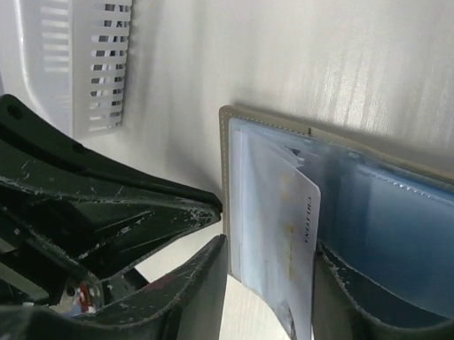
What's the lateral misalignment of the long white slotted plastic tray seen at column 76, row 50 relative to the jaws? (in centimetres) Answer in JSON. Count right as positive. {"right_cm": -11.6}
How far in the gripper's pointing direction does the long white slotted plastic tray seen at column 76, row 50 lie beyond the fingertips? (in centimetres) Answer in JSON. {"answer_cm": 11.9}
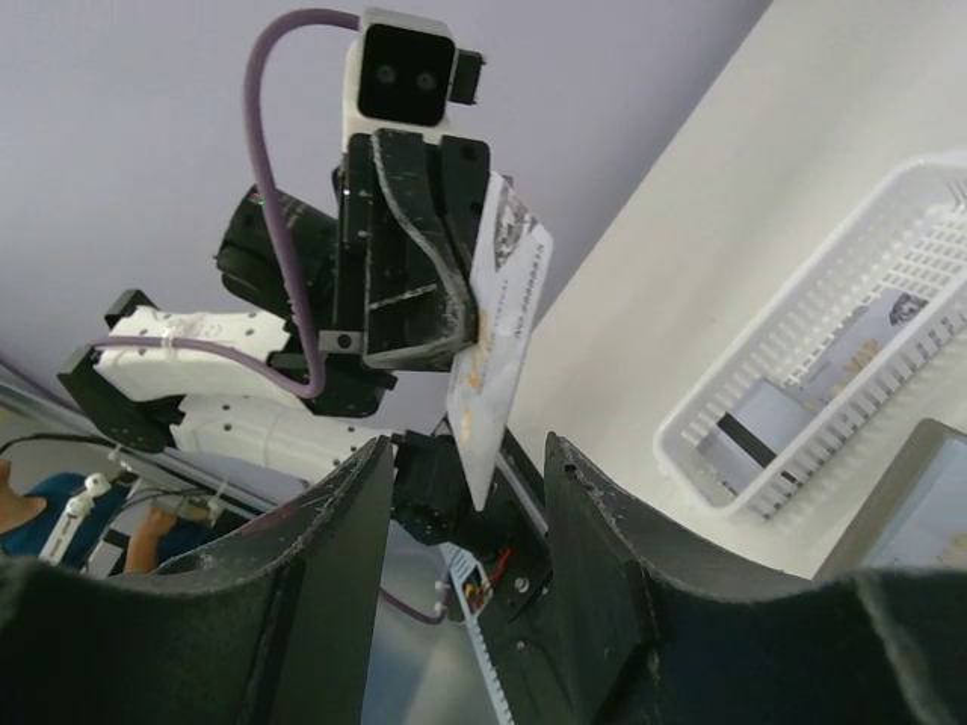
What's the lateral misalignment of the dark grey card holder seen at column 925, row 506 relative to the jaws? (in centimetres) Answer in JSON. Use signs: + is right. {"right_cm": 21.6}
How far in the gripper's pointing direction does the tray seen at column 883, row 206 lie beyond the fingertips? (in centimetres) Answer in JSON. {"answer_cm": 26.4}
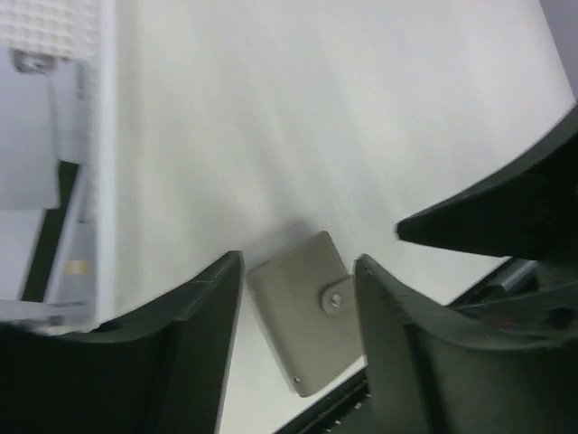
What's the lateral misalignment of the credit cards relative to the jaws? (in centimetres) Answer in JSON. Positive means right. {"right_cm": -16.4}
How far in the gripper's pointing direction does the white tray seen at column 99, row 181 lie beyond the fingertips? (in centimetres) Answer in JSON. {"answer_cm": 8.4}
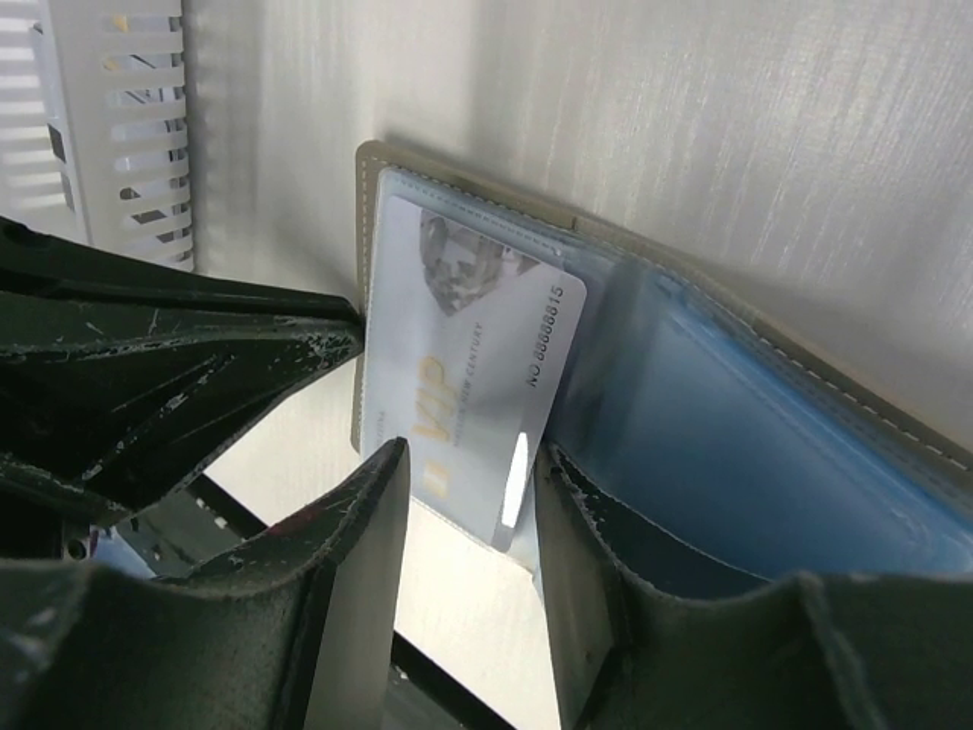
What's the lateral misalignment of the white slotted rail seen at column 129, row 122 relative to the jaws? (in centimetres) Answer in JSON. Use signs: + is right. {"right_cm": -9.7}
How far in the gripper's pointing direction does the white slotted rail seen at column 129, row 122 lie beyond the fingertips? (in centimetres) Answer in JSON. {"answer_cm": 8.1}
